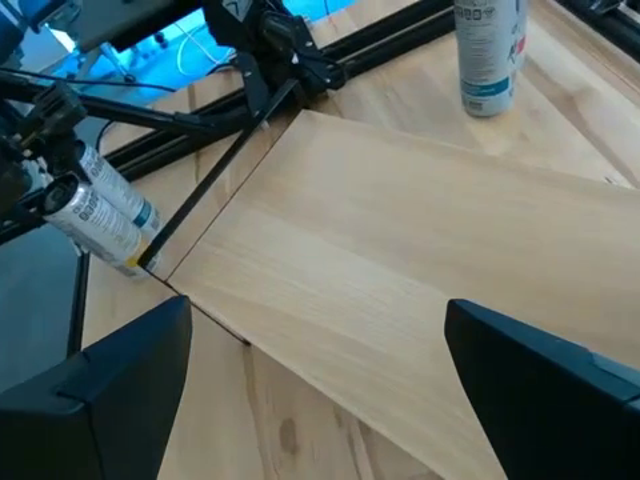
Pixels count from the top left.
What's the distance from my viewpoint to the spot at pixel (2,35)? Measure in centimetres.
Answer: About 246.0 cm
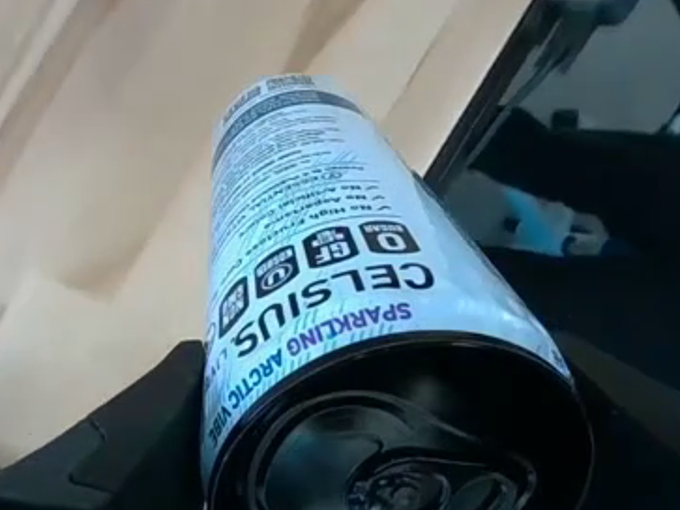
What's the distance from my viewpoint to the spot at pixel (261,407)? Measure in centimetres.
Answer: About 7.7 cm
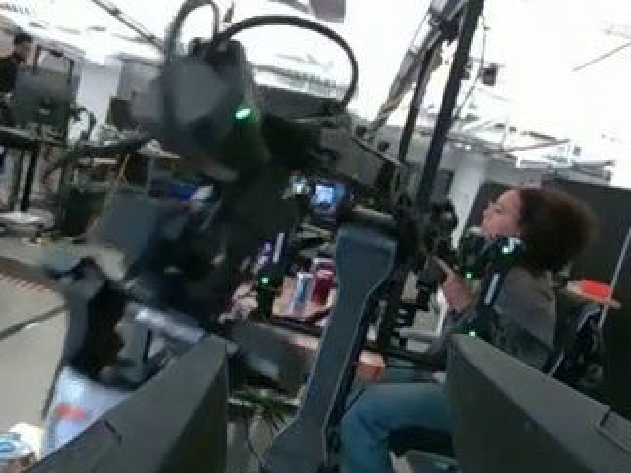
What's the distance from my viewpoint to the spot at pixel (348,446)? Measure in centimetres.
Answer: About 203.3 cm
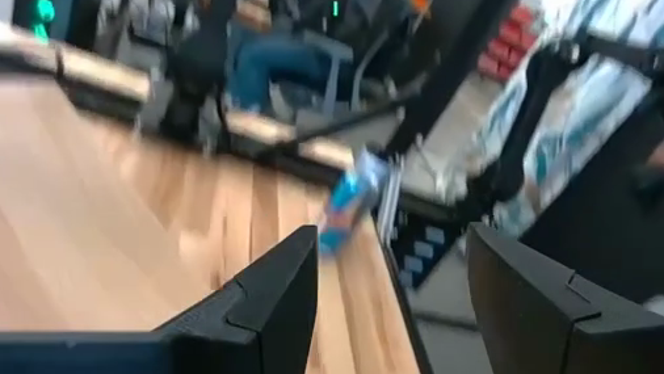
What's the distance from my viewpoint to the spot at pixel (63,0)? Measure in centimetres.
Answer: About 167.7 cm
